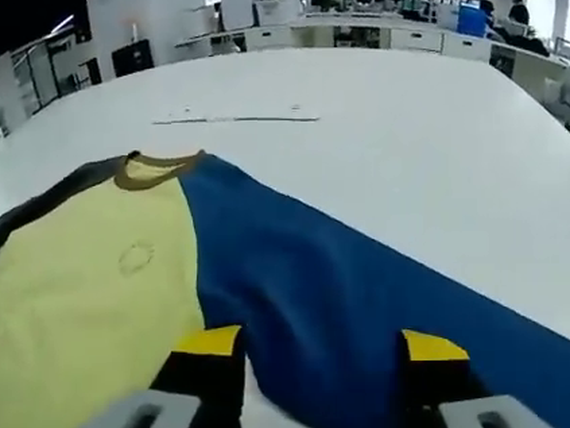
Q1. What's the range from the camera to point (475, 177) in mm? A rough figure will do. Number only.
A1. 239

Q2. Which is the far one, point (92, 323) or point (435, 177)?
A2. point (435, 177)

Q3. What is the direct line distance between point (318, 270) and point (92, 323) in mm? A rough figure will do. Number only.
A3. 170

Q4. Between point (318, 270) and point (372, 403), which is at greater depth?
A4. point (318, 270)

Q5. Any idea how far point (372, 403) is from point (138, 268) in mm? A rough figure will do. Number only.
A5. 184

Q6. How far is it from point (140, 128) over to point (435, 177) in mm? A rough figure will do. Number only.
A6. 469

